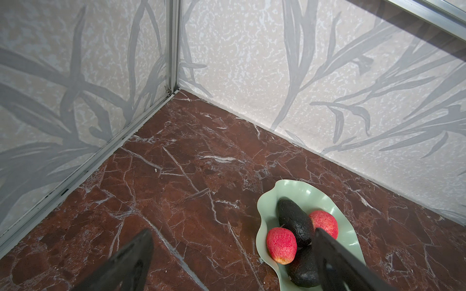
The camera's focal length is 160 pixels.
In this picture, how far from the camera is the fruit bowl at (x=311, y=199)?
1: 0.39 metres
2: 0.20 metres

1

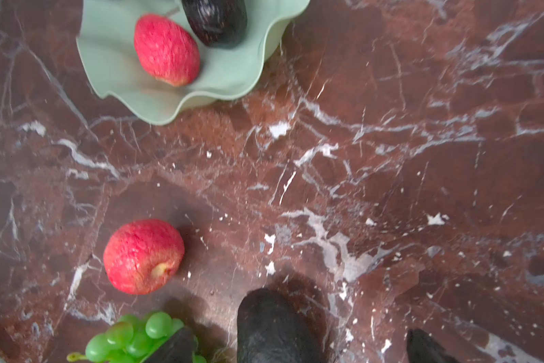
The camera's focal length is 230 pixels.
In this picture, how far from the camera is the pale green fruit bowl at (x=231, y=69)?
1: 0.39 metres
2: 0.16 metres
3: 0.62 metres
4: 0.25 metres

4

